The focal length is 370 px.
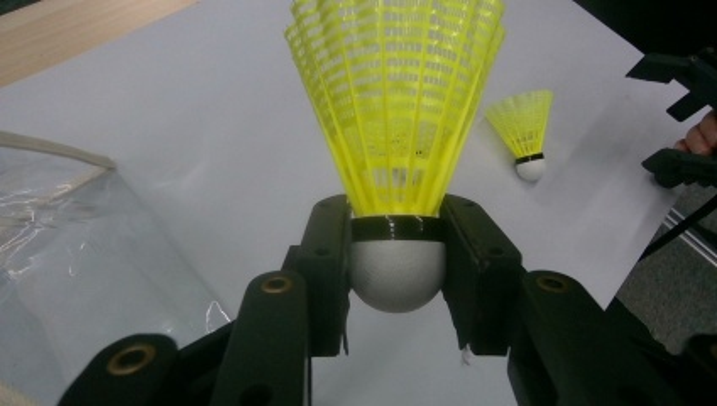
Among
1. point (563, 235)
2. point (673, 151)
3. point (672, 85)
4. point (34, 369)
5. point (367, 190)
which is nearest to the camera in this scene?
point (367, 190)

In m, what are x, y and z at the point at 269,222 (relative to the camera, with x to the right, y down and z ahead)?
(-0.075, 0.016, 0.310)

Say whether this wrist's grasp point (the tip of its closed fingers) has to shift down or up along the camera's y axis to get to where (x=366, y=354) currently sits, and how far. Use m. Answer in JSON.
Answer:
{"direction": "down", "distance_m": 0.110}

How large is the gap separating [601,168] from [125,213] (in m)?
0.461

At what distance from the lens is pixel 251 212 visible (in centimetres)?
31.0

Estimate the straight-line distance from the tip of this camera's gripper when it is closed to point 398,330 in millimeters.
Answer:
206

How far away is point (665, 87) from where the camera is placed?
45.5 cm

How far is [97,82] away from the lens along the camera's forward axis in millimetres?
328

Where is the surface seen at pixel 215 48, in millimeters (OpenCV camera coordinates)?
(-143, -155, 364)

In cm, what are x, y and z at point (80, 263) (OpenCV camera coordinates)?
(-20.9, 4.5, 27.3)

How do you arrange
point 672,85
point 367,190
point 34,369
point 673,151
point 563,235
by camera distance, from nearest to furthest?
point 367,190 → point 34,369 → point 673,151 → point 563,235 → point 672,85

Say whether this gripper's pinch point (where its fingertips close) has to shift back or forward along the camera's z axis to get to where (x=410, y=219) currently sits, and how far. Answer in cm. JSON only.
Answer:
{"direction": "back", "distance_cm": 2.4}

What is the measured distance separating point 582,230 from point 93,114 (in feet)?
1.528

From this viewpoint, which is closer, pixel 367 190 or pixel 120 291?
pixel 367 190

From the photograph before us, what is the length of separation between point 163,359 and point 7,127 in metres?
0.365

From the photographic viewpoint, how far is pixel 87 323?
10.20 inches

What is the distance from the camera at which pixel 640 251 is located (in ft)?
1.195

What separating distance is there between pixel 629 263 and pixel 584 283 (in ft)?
0.199

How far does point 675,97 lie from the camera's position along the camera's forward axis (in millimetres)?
452

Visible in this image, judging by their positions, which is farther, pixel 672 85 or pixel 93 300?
pixel 672 85

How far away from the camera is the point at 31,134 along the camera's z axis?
0.301m

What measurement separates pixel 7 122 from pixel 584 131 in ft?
1.815

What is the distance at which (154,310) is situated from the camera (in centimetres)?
26.9

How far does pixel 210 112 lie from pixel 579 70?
1.394 ft

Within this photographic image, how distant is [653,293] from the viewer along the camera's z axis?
3.636 feet

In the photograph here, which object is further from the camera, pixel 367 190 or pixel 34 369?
pixel 34 369

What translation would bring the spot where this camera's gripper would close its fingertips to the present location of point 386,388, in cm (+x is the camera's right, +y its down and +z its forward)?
(1.1, 13.4, 16.5)
